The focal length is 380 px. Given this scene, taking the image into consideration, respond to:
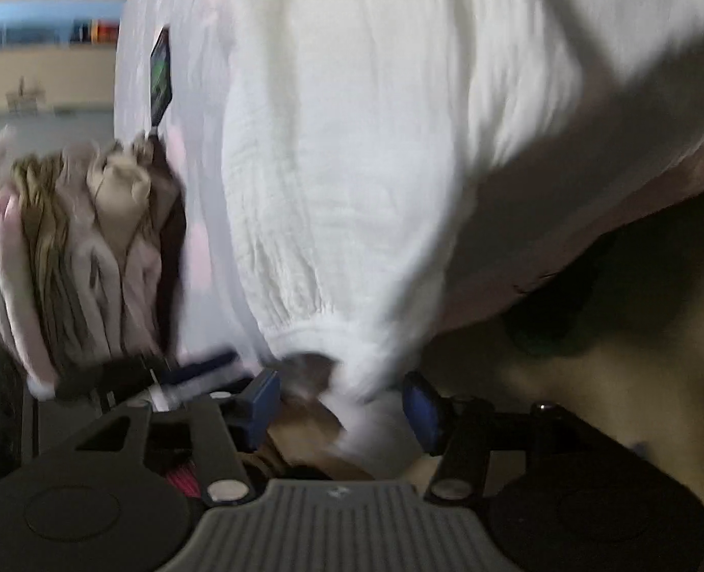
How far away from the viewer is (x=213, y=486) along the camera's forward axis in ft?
0.184

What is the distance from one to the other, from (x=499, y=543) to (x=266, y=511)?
1.41 inches

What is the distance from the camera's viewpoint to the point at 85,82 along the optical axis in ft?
5.629

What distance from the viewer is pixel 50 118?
157.1 centimetres

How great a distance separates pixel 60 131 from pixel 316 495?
2.468 metres

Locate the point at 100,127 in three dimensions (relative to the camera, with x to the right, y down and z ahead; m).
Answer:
(-1.500, -0.955, 1.777)

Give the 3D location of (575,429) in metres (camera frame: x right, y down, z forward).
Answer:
(0.051, 0.032, 0.071)

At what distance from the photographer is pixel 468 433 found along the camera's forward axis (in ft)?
0.248

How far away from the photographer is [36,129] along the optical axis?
4.918 feet

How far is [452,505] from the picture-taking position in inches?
2.11

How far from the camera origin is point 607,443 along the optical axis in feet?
0.204

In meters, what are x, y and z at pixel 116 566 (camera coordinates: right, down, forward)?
(-0.032, 0.038, 0.034)

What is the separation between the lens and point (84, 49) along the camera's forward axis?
1.851 metres

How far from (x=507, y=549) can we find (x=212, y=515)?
45 mm

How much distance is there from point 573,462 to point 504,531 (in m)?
0.023

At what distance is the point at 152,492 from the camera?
2.01 inches
